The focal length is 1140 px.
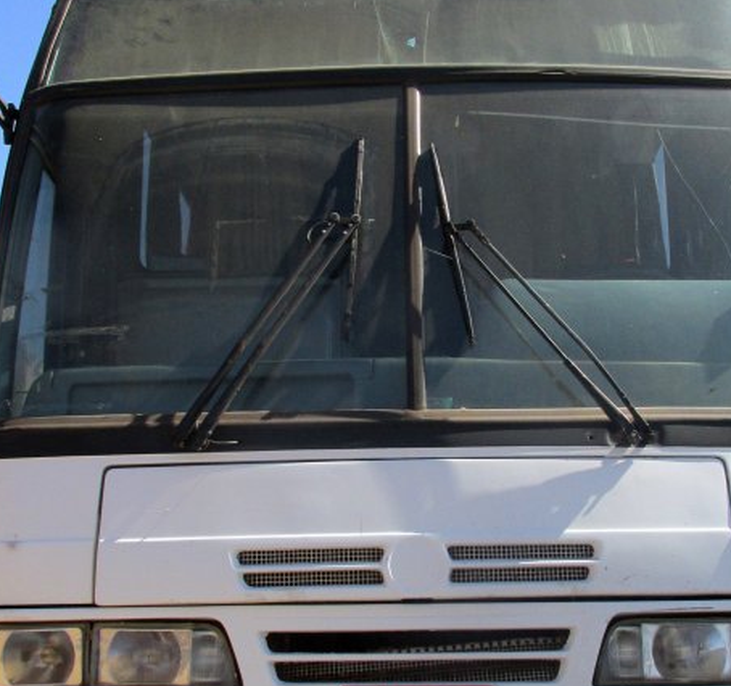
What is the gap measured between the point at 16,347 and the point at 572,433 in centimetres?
187

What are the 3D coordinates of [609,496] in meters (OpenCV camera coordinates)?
(0.74, 0.46, 3.42)

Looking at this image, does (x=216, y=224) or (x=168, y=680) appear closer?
(x=168, y=680)

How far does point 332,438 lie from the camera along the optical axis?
353cm

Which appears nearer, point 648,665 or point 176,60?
point 648,665

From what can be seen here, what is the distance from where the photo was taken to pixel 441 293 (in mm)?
3739

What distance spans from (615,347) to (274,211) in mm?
1241

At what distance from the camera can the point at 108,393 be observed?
147 inches

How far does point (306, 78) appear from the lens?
4163 millimetres

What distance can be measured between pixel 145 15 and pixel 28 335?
140 cm

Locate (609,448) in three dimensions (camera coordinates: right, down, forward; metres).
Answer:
(0.75, 0.32, 3.49)

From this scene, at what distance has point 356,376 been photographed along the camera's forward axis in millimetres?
3654

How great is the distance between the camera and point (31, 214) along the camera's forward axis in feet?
13.4

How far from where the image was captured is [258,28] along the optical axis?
14.4 feet

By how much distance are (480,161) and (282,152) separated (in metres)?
0.69

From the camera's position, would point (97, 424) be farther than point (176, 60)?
No

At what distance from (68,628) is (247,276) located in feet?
4.17

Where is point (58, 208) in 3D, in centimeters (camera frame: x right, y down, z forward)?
(-108, -47, 409)

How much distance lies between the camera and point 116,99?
13.8 ft

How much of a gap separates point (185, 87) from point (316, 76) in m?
0.47

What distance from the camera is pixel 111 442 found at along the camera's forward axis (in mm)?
3577
